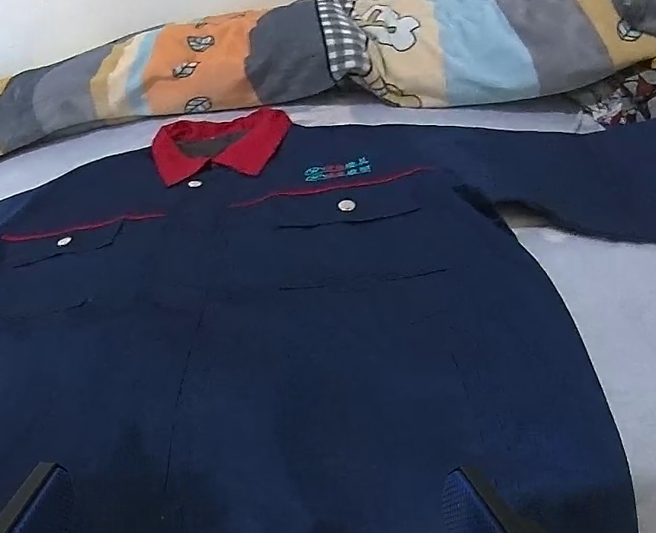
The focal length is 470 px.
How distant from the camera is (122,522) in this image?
202mm

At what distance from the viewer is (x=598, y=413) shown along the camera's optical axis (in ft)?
0.740

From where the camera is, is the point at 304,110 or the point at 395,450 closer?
the point at 395,450

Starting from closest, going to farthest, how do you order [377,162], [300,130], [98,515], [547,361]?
[98,515] < [547,361] < [377,162] < [300,130]

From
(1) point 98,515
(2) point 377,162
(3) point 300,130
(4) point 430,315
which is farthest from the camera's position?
(3) point 300,130

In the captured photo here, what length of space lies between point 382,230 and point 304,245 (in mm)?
67

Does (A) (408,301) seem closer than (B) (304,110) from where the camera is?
Yes

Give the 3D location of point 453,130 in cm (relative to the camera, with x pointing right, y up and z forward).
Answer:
(15.4, 16.6, 54.2)

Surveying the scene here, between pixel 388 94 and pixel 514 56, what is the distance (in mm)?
199

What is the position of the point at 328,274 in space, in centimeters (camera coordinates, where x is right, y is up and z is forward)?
(0.0, -0.6, 35.7)

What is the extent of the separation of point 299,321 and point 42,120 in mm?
657

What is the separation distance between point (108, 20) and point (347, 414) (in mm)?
1255

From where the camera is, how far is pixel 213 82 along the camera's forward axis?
0.668m

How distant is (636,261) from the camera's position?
35.7 cm

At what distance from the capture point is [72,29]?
3.447 ft

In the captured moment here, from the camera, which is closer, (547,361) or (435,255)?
(547,361)

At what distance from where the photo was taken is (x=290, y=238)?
40.3 cm

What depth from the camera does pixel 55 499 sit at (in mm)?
86

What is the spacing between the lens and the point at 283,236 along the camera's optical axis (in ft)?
1.328

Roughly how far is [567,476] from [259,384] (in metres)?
0.184

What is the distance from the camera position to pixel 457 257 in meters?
0.352

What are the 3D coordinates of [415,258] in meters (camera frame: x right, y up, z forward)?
(0.068, 0.007, 0.361)

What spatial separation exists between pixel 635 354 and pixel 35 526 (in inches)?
13.68
